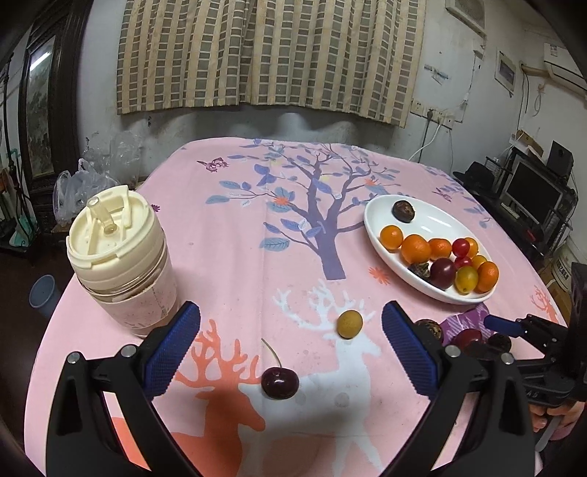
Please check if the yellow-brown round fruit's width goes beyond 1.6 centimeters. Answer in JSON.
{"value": true}

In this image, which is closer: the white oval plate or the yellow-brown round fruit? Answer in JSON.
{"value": "yellow-brown round fruit"}

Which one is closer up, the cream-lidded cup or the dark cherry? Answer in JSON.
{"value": "cream-lidded cup"}

